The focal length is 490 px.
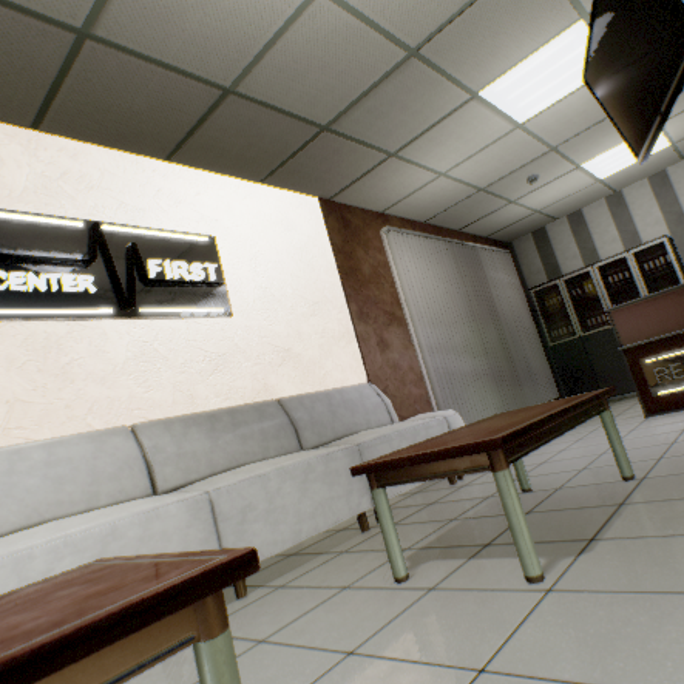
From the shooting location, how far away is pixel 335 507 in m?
3.24

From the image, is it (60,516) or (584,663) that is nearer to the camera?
(584,663)

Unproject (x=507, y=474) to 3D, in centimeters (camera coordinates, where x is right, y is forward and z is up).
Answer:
(62, 186, -50)

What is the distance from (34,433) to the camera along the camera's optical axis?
299cm

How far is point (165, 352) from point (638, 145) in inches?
151

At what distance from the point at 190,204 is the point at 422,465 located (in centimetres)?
327

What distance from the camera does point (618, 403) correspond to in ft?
24.4

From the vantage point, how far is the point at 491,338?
732 centimetres

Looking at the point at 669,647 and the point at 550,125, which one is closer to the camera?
the point at 669,647

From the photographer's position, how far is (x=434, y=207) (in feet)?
22.1

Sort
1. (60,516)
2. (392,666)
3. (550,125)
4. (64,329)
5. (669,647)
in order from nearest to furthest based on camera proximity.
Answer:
1. (669,647)
2. (392,666)
3. (60,516)
4. (64,329)
5. (550,125)

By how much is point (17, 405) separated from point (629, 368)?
5.37m

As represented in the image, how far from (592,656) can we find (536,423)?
929 millimetres

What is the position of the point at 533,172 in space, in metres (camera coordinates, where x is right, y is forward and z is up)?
(2.54, 6.43, 2.26)

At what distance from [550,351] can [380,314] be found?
4.67 metres

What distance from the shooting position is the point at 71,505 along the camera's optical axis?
274 cm

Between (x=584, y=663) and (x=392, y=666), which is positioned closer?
(x=584, y=663)

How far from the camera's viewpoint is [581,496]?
2801 mm

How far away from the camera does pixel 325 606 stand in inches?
86.4

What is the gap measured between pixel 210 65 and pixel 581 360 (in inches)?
282

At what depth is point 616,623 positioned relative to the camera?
1382 mm

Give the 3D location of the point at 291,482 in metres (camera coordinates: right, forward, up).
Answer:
(-0.31, 3.05, -0.85)

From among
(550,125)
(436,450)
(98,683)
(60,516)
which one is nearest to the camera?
(98,683)
